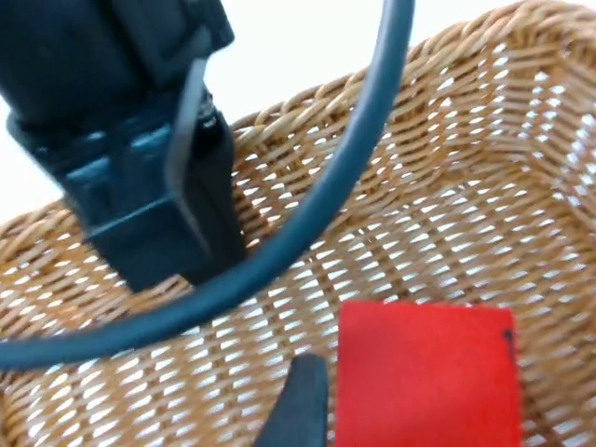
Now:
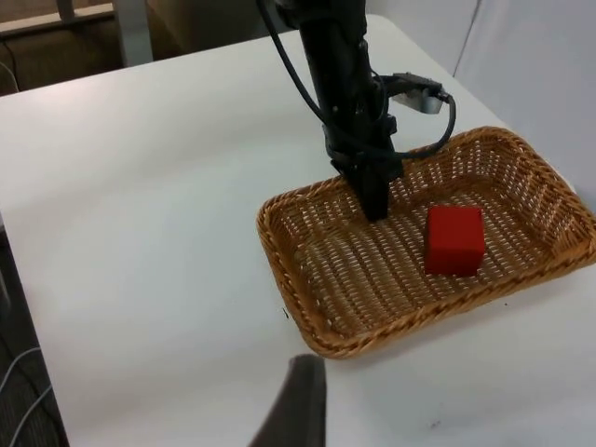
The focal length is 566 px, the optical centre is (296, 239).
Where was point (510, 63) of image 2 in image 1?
out of view
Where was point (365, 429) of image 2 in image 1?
out of view
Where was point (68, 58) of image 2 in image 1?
out of view
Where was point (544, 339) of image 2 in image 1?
out of view
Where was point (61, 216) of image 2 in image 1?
out of view
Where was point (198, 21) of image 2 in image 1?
out of view
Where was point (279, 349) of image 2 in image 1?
out of view
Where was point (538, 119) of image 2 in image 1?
out of view
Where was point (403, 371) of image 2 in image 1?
out of view
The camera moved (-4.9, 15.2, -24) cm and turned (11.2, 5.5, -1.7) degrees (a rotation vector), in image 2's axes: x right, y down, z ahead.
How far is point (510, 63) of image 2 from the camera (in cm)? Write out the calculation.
In image 1: out of view, so can't triangulate
Depth by eye ≈ 81.0 cm
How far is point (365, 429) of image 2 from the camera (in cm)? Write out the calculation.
In image 1: out of view, so can't triangulate
Depth by eye ≈ 54.2 cm
